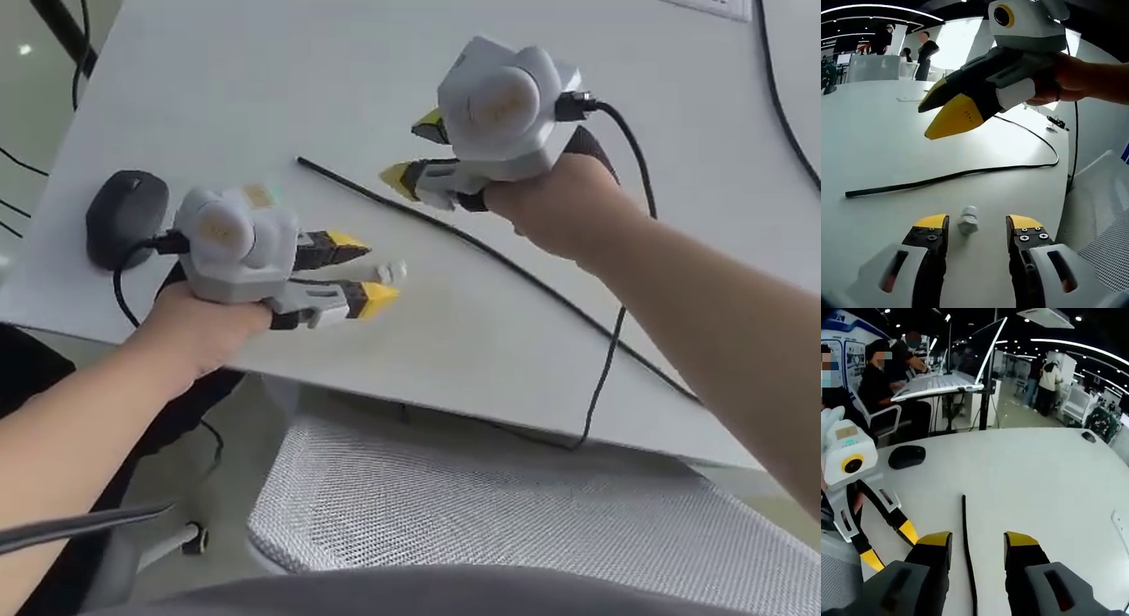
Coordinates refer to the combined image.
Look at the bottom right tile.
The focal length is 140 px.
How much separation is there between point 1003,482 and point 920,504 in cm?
18.0

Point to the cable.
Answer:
(964, 517)

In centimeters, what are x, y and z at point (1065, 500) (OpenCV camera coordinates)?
(21.1, 8.8, 25.7)

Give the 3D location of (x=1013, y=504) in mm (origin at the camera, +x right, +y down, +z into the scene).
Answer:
(76, 82, 249)

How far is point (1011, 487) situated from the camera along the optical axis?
280 mm

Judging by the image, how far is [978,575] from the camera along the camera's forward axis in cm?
14.7

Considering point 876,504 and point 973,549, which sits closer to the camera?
point 876,504

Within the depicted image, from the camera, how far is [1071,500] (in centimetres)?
25.8

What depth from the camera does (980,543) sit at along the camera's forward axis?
0.615 feet

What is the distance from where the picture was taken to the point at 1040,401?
2.93 m

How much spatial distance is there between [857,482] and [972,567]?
0.20 metres

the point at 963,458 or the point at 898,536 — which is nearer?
the point at 898,536

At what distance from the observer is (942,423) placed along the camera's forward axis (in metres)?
1.73

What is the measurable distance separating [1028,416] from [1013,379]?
2183 millimetres

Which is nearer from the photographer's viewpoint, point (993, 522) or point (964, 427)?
point (993, 522)

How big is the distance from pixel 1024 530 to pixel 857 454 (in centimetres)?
26.3

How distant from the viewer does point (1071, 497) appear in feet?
0.87

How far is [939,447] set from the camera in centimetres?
36.2
